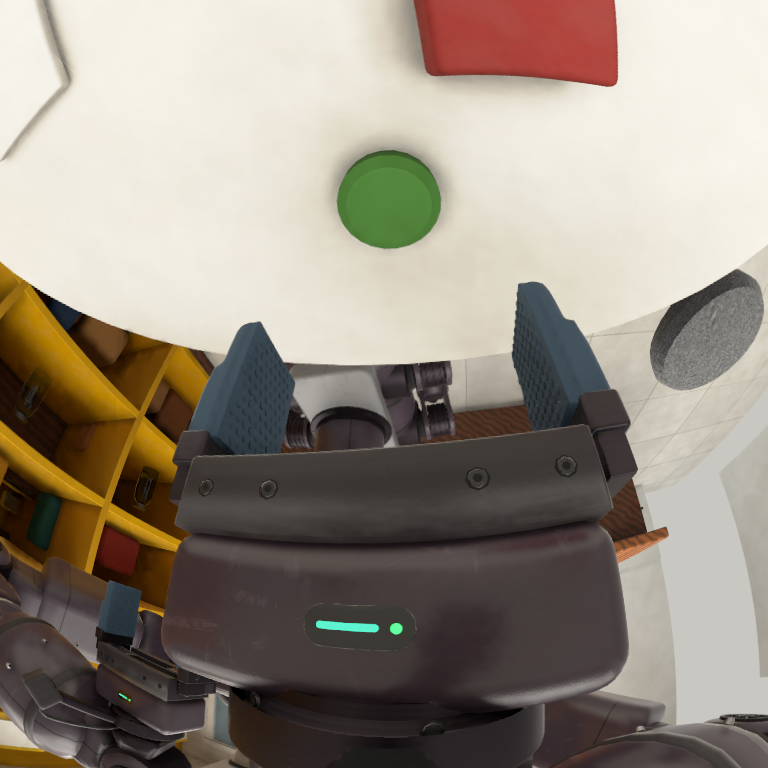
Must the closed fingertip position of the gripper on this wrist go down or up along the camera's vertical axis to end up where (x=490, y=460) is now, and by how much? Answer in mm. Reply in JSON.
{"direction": "down", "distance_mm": 33}

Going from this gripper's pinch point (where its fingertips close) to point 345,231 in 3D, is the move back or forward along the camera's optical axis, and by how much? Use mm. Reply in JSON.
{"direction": "forward", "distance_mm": 110}

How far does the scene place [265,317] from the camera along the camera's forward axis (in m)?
0.305

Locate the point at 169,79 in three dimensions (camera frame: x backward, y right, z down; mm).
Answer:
(-132, -146, -208)

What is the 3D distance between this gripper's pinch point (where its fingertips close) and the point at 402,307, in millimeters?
173

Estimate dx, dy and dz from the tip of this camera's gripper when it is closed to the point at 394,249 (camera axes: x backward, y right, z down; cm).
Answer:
(-12.1, 0.5, -8.7)

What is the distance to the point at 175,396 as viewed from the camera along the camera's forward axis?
154.0 centimetres

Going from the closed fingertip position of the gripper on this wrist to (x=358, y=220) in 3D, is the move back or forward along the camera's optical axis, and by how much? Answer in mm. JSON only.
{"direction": "forward", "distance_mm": 79}

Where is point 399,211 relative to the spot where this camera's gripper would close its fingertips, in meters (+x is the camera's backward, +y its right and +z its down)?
(-0.074, 0.007, -0.095)

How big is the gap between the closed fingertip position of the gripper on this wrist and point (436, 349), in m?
0.211

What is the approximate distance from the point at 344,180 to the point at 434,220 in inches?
2.60

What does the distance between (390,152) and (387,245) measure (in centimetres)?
6.6

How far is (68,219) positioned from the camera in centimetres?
19.8

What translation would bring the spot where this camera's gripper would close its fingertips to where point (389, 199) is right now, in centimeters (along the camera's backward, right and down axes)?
(-6.7, 0.0, -10.1)

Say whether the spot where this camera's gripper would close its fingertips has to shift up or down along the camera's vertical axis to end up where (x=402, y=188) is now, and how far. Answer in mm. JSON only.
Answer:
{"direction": "up", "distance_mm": 106}

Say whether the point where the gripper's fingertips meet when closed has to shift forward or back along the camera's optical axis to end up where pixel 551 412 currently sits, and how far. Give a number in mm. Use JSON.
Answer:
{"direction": "back", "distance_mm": 42}

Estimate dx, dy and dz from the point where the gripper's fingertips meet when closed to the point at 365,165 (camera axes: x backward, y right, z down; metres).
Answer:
(-0.052, -0.015, -0.118)

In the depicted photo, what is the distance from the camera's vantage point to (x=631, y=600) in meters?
2.147

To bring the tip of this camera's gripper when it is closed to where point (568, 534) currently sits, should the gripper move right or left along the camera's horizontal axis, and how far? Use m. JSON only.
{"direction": "right", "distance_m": 0.029}

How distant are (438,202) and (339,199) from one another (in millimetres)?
65
